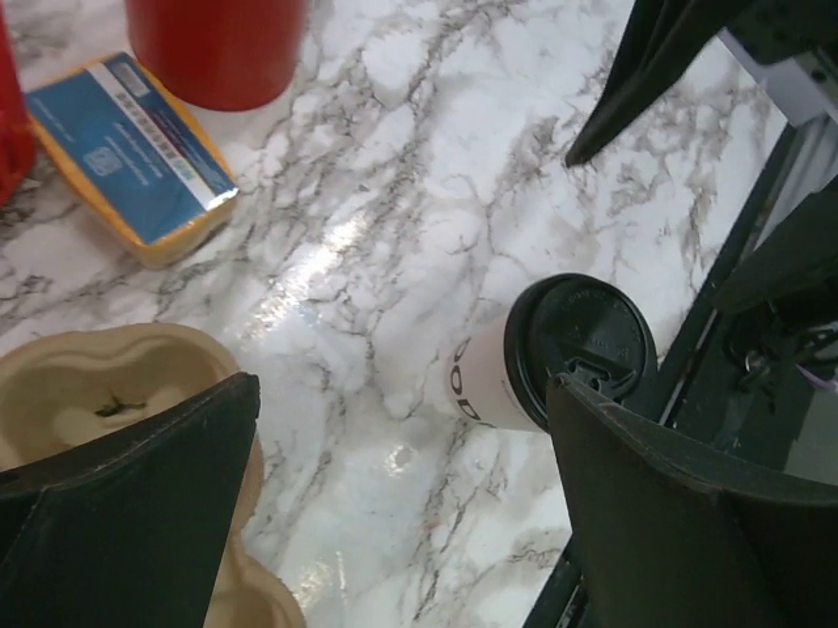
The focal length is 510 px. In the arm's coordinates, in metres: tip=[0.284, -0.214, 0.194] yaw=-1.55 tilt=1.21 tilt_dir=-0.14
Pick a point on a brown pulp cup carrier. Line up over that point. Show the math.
Brown pulp cup carrier: pixel (73, 386)
Where the gripper would land: (299, 434)
Error right in the image ≈ -0.109 m
Error up in the image ≈ 0.013 m
Image right, in the arm's axes = (cos(yaw), sin(yaw)) = (cos(-1.55), sin(-1.55)) = (0.021, -1.000)
Image up, in the arm's axes = (-sin(yaw), cos(yaw)) = (1.000, 0.021)
Move = error right × image right + error up × image up = -0.109 × (0.021, -1.000) + 0.013 × (1.000, 0.021) = (0.011, 0.109) m
New position = tip + move = (0.284, -0.214) + (0.011, 0.109) = (0.295, -0.105) m
Distance to move = √(0.011² + 0.109²) = 0.110 m
Lined up before the move (within 0.02 m)? 0.110 ≥ 0.02, so no
